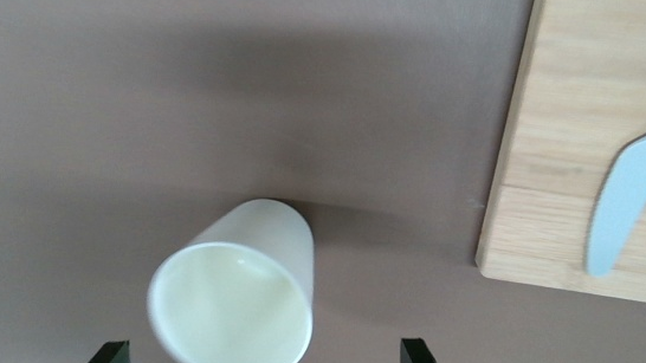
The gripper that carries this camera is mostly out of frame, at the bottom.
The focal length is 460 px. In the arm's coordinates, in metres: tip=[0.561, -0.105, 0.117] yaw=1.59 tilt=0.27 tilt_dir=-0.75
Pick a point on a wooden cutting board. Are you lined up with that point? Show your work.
Wooden cutting board: at (601, 72)
Spot straight below the gripper: (298, 260)
Error right in the picture ≈ 0.136 m
Error up in the picture ≈ 0.088 m
Picture right, in the arm's axes = (cos(yaw), sin(yaw)) = (cos(1.59), sin(1.59)) = (-0.019, 1.000)
Picture up, in the arm's axes = (-sin(yaw), cos(yaw)) = (-1.000, -0.019)
Move = error right × picture right + error up × picture up = 0.136 × (-0.019, 1.000) + 0.088 × (-1.000, -0.019) = (-0.091, 0.134) m
Target = tip + move = (0.561, -0.105) + (-0.091, 0.134) = (0.470, 0.029) m
Length of the move = √((-0.091)² + 0.134²) = 0.162 m
Lined up (within 0.02 m)? 0.162 ≥ 0.02, so no
